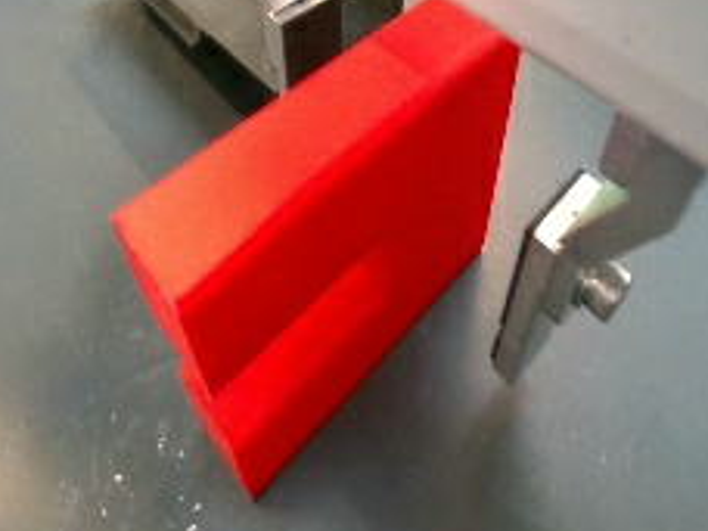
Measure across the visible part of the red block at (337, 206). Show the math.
Real span: about 6.7 cm
Opposite edges: (267, 106), (415, 317)
Span in pixels = sqrt((415 - 267)^2 + (317 - 106)^2) = 258 px
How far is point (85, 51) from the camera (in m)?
0.230
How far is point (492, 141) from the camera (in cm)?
13.8
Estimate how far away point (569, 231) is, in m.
0.104
